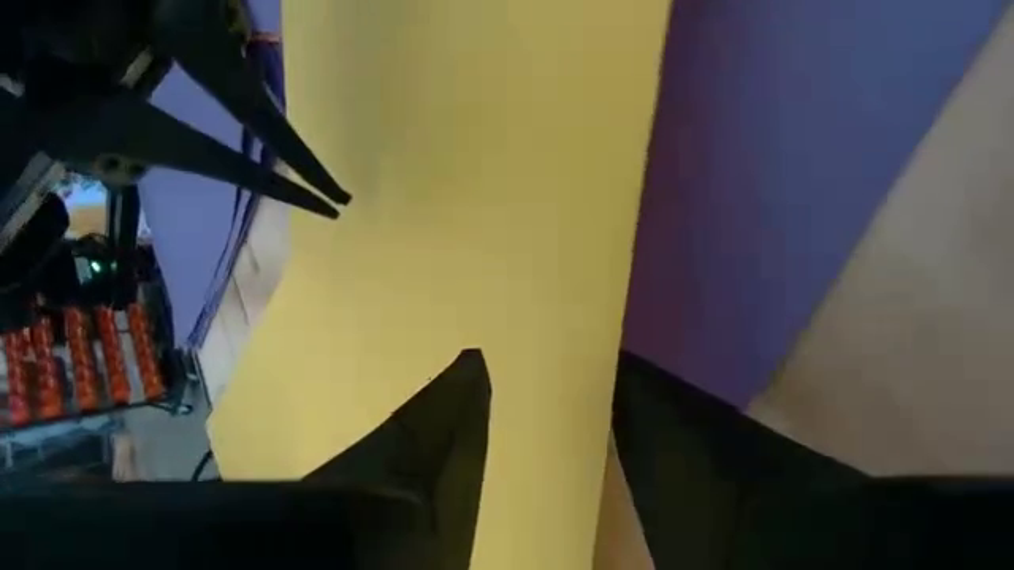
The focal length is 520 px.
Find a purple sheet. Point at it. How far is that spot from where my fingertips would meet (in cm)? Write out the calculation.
Where the fingertips would meet: pixel (553, 373), depth: about 10.9 cm
Purple sheet: pixel (808, 84), depth: about 10.0 cm
Ahead = object depth - fingertip depth = 10.0 - 10.9 = -0.9 cm
Right of the fingertips: about 5.0 cm
Down from the fingertips: about -5.8 cm
Straight-line distance = sqrt(ahead^2 + right^2 + down^2) = sqrt((-0.9)^2 + 5.0^2 + (-5.8)^2) = 7.7 cm
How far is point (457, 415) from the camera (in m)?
0.073
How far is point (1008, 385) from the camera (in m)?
0.083
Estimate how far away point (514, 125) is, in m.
0.159
